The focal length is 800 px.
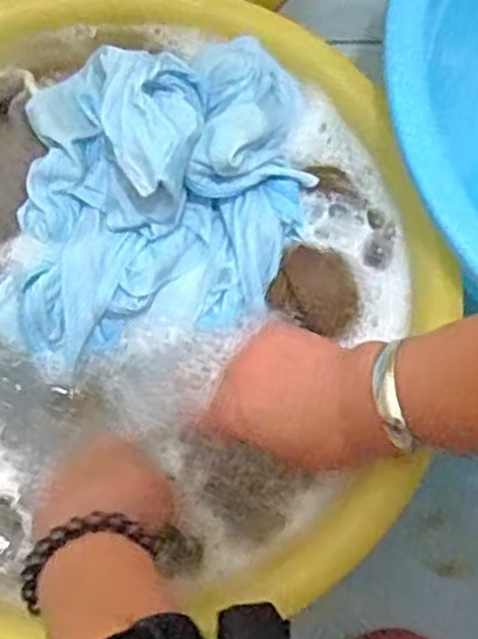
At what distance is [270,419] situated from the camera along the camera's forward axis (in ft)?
1.50

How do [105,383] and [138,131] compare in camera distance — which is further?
[105,383]

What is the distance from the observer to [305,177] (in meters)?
0.50

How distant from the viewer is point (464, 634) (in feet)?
1.87

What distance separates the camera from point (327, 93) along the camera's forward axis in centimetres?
52.6

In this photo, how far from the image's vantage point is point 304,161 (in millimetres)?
521

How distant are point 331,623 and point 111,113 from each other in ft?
1.25

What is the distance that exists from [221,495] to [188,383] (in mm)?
70

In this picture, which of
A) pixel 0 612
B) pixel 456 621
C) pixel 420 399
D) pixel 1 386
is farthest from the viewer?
pixel 456 621

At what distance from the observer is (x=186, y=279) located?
19.73 inches

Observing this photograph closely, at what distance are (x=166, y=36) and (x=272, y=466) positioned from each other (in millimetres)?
299

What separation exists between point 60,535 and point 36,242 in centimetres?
19.1

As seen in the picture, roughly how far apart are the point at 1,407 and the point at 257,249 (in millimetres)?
189

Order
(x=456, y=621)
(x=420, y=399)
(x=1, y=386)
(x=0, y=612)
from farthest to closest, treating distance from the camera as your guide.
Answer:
(x=456, y=621), (x=1, y=386), (x=0, y=612), (x=420, y=399)

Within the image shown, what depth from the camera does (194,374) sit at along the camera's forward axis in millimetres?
491

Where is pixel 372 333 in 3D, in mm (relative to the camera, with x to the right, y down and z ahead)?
(84, 9, 513)

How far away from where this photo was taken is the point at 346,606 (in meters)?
0.58

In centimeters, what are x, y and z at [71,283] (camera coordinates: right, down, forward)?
(-10.4, -2.2, 48.7)

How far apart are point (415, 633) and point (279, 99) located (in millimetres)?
379

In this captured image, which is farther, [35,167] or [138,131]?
[35,167]

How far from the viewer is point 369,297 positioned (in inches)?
20.14

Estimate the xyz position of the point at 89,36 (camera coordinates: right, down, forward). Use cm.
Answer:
(-10.4, -19.7, 54.6)

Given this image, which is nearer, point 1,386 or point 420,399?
point 420,399
